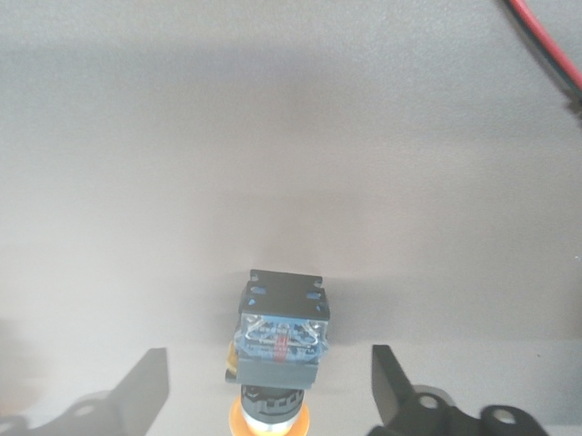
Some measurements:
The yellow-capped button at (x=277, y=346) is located 3 cm from the end effector's fingertips.
